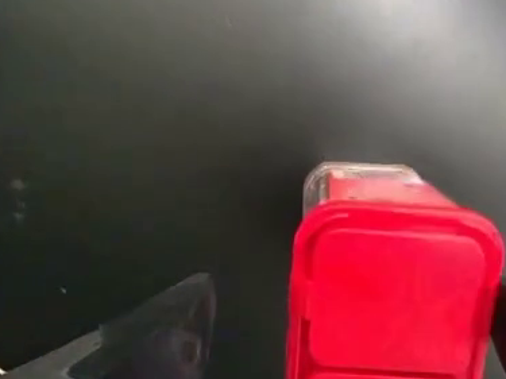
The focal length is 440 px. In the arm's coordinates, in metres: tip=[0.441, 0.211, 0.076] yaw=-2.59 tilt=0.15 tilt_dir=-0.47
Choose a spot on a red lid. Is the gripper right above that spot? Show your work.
Red lid: pixel (393, 331)
Going straight down, the gripper lands at: (353, 295)
Error right in the picture ≈ 0.008 m
Error up in the picture ≈ -0.002 m
Picture right, in the arm's axes = (cos(yaw), sin(yaw)) = (cos(-2.59), sin(-2.59)) = (-0.852, -0.524)
Picture up, in the arm's axes = (-sin(yaw), cos(yaw)) = (0.524, -0.852)
Move = error right · picture right + error up · picture up = 0.008 · (-0.852, -0.524) + (-0.002) · (0.524, -0.852) = (-0.008, -0.002) m
New position = tip + move = (0.441, 0.211) + (-0.008, -0.002) = (0.433, 0.209) m
Length of the move = √((-0.008)² + (-0.002)²) = 0.008 m
Lined up (within 0.02 m)? 0.008 < 0.02, so yes
